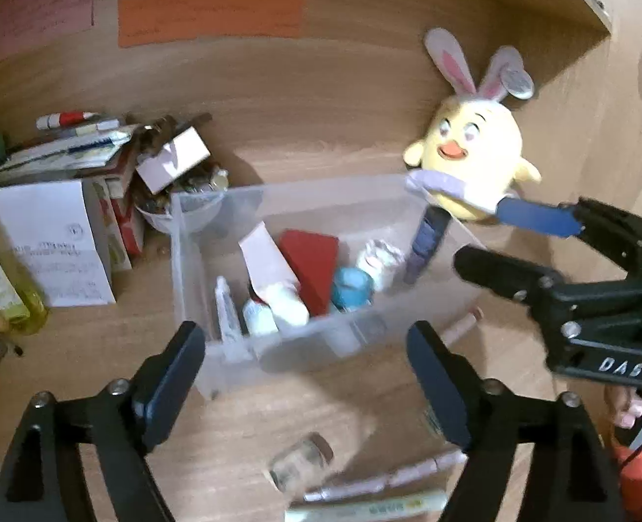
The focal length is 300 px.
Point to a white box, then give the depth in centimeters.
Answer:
(55, 242), 18.0 centimeters

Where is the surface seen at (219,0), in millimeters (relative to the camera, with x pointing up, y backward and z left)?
(274, -217, 103)

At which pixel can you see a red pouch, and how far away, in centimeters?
(311, 267), 25.6 centimeters

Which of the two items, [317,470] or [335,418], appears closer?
[317,470]

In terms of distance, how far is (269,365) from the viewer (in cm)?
19.2

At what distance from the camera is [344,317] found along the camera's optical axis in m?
0.18

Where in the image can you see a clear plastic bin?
(193, 267)

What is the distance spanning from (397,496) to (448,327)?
0.542 feet

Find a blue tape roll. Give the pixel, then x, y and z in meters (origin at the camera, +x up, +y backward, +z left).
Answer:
(351, 289), at (-0.024, -0.260, -0.026)

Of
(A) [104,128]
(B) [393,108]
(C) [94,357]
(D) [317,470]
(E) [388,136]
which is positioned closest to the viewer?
(D) [317,470]

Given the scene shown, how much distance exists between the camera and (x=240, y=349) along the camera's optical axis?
159mm

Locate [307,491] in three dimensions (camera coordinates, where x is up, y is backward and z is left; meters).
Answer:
(-0.154, -0.158, 0.006)

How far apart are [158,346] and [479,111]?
44.7 cm

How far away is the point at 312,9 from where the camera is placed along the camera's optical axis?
259 mm

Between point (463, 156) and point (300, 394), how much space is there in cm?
33.1

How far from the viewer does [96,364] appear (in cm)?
19.3

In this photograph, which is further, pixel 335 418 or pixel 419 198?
pixel 419 198

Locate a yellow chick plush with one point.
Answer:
(474, 163)

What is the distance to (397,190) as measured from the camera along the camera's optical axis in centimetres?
33.9

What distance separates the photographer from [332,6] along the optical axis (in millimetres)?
262

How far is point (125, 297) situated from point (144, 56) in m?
0.26

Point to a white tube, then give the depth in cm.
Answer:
(270, 272), 22.9 cm

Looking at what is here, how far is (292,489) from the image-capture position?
6.22 inches
